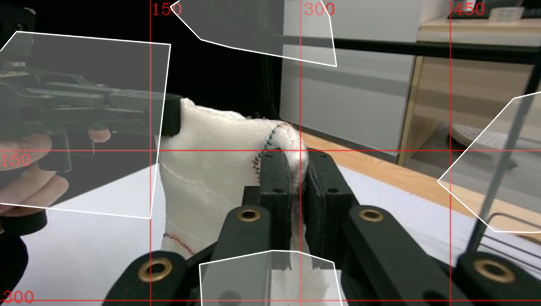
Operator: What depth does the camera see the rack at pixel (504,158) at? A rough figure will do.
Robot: 0.2 meters
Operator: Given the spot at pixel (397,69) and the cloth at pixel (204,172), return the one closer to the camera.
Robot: the cloth at pixel (204,172)
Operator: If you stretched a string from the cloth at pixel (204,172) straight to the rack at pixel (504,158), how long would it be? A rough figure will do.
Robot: 0.2 meters
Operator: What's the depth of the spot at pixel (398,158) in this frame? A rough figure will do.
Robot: 1.6 meters
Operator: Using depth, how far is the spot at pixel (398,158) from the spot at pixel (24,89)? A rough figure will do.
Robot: 1.6 meters
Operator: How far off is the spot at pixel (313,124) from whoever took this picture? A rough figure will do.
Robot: 1.9 meters
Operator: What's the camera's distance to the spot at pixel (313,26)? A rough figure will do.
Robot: 1.6 meters
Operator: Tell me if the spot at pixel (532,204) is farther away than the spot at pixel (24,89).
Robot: yes
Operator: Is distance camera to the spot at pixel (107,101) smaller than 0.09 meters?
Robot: no
